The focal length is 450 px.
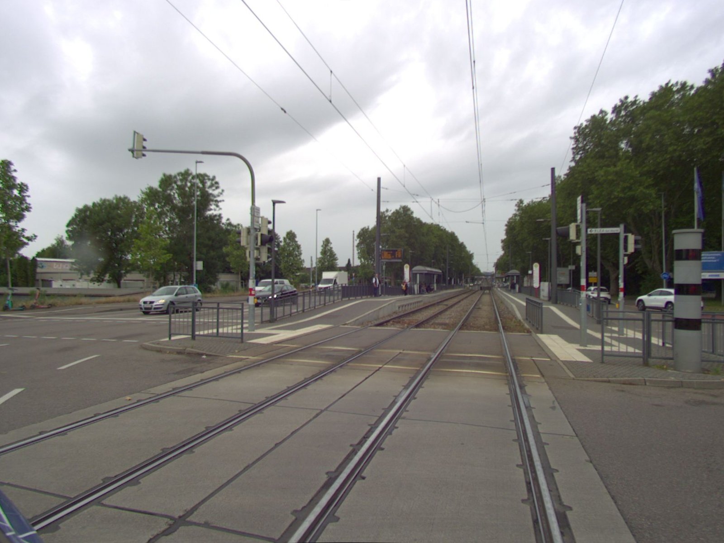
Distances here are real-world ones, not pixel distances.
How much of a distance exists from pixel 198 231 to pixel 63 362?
5616cm

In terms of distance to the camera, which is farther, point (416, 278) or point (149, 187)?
point (149, 187)

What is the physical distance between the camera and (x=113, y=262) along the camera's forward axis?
6086 centimetres

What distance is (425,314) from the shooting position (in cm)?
2650

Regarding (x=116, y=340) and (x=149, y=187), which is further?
(x=149, y=187)

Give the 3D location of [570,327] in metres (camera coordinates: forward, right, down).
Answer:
(17.29, 7.84, 2.07)

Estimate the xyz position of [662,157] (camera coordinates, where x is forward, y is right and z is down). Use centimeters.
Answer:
(3947, 2568, -949)

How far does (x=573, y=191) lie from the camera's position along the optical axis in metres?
51.7

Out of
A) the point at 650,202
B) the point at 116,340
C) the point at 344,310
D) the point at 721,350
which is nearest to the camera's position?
the point at 721,350

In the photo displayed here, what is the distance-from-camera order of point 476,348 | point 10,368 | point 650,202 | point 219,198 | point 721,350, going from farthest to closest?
1. point 219,198
2. point 650,202
3. point 476,348
4. point 721,350
5. point 10,368

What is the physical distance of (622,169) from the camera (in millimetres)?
39266

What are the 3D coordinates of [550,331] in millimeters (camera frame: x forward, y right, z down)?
(15133, 6229, 1940)

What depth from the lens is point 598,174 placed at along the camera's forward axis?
147 feet

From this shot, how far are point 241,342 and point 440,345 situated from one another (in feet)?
16.5

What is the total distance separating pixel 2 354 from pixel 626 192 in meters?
43.4

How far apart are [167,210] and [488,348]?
181 ft

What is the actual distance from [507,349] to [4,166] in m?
29.0

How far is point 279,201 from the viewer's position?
56.6 feet

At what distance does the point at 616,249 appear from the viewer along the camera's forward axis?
5605 centimetres

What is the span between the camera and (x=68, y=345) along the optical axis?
11431 mm

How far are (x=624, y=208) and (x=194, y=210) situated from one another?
49559 millimetres

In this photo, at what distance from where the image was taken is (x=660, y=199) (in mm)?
44655

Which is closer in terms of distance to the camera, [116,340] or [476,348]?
[476,348]
